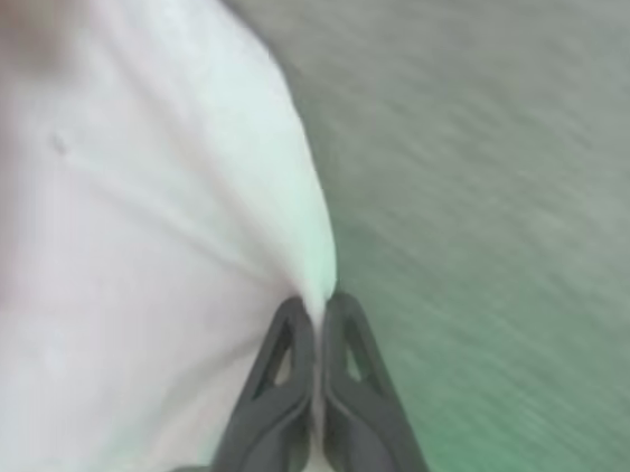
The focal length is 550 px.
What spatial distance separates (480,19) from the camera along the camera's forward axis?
12.0cm

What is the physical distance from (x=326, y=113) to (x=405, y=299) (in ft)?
0.14

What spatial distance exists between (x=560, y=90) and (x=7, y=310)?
4.86 inches

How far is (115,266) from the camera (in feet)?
0.33

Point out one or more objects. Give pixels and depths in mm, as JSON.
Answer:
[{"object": "shirt", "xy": [13, 261], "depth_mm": 100}]

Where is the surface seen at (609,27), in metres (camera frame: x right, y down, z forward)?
(0.068, -0.048, 0.125)

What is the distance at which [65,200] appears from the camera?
100 millimetres

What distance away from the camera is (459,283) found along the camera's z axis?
120 mm

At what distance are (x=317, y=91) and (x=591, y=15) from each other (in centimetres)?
6.7

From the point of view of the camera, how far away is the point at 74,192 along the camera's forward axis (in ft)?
0.33

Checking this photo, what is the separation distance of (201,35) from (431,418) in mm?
90

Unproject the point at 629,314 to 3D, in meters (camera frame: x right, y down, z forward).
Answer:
(0.071, 0.018, 0.125)

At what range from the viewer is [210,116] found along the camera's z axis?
3.79 inches

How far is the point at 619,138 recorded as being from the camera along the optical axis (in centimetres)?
12.5

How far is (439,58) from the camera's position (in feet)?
0.39
